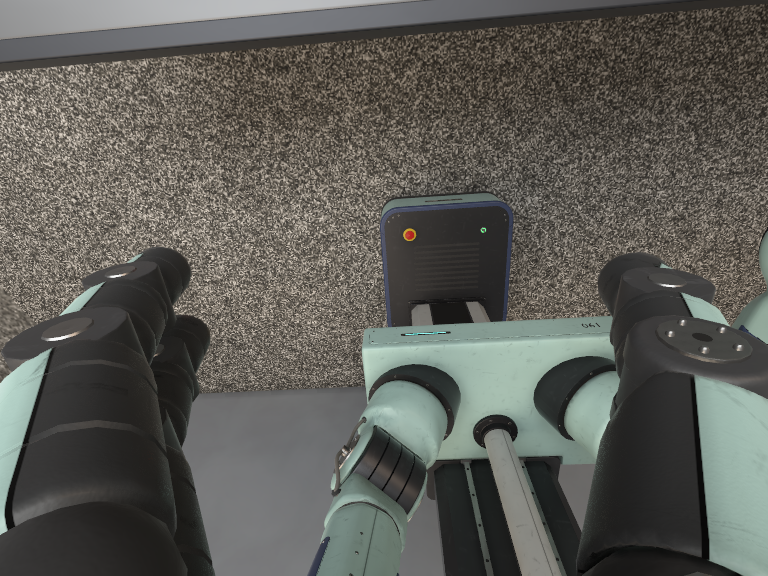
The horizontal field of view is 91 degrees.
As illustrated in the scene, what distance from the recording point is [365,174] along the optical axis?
156.6 centimetres

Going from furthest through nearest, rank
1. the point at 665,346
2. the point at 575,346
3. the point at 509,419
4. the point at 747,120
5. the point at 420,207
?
the point at 747,120 → the point at 420,207 → the point at 509,419 → the point at 575,346 → the point at 665,346

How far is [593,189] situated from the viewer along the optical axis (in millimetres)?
1571

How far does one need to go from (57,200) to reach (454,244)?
66.96 inches

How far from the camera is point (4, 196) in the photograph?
1636 mm

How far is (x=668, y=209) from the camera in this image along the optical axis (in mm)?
1598

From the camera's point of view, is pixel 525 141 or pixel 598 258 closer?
pixel 525 141

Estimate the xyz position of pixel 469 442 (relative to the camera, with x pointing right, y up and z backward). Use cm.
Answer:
(17.8, -32.2, -79.1)

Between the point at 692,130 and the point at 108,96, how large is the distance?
226.5cm

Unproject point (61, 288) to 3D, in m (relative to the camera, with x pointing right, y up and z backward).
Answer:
(-1.541, -0.002, -1.812)

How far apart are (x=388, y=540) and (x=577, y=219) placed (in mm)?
1568

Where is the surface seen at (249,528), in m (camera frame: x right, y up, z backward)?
(-0.476, -0.852, -1.344)

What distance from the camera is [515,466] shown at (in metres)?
0.669

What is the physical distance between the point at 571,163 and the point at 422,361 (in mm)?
1246

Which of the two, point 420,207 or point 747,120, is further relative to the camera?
point 747,120

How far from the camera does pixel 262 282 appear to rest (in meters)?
1.777

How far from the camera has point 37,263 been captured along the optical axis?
5.780 feet

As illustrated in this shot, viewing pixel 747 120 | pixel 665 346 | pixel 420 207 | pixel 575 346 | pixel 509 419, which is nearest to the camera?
pixel 665 346

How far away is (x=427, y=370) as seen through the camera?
0.701 metres

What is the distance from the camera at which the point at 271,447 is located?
1676 mm

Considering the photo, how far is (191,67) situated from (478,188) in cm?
119.8

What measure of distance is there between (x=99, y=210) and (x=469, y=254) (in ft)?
5.218
